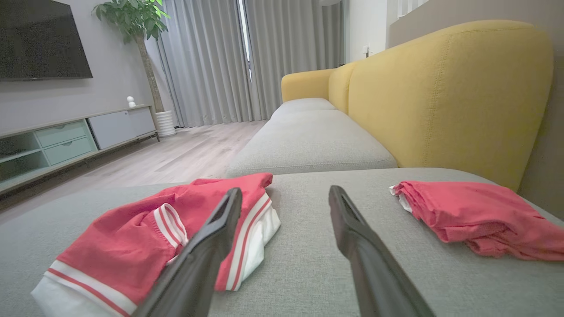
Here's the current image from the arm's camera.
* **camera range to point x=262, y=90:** 3.62 metres
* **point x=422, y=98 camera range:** 0.56 metres
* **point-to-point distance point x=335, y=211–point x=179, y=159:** 2.23 metres
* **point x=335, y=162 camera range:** 0.65 metres
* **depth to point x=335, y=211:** 0.10 metres
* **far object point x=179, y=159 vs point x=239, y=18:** point x=239, y=18
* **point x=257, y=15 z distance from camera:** 3.21 metres
